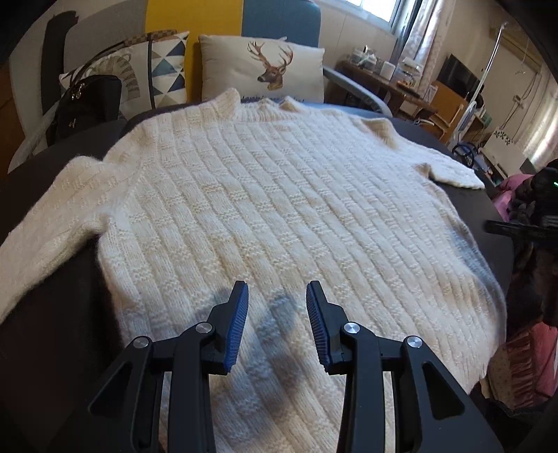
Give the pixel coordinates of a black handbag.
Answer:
[87, 101]

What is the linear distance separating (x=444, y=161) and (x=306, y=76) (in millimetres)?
583

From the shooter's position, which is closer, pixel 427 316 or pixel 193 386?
pixel 193 386

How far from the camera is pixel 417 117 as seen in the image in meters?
1.027

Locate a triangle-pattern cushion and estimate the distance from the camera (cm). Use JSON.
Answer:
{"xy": [164, 66], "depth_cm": 45.8}

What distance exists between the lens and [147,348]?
2.40 inches

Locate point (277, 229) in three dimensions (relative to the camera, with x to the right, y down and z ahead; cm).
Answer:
(0.1, -0.3, 16.3)

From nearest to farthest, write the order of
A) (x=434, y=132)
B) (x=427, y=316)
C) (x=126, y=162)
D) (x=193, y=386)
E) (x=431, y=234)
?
(x=193, y=386)
(x=427, y=316)
(x=126, y=162)
(x=431, y=234)
(x=434, y=132)

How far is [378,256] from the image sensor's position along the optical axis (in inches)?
6.60

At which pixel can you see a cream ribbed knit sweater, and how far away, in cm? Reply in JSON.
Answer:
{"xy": [279, 192], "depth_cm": 18.7}

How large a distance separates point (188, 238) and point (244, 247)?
0.040 metres

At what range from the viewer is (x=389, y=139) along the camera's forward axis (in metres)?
0.314

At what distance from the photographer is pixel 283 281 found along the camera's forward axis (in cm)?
14.0

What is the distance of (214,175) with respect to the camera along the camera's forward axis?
0.600ft

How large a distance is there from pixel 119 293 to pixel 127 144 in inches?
6.81

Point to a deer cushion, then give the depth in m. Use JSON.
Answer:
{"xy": [265, 70], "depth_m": 0.581}

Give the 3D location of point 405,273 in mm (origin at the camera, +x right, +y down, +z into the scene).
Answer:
(114, 36, 163)

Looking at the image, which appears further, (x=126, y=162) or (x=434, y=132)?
(x=434, y=132)

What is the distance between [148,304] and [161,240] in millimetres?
47

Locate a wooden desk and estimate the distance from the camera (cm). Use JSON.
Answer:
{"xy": [384, 80], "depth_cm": 87.1}

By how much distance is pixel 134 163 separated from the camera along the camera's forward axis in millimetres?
173

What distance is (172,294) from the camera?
11.8 centimetres
